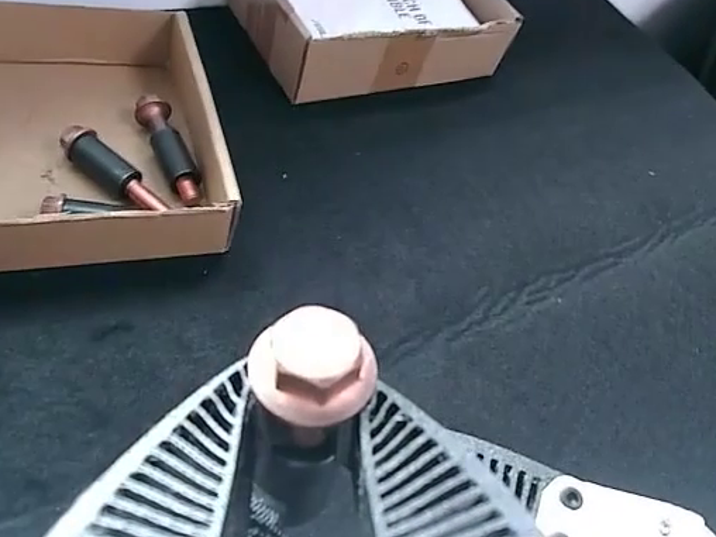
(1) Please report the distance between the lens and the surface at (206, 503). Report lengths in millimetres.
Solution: 87
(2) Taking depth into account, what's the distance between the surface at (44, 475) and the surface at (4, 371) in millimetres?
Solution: 44
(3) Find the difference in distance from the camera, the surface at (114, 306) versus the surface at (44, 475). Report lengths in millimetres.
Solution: 40
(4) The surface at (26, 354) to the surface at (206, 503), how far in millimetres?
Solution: 198
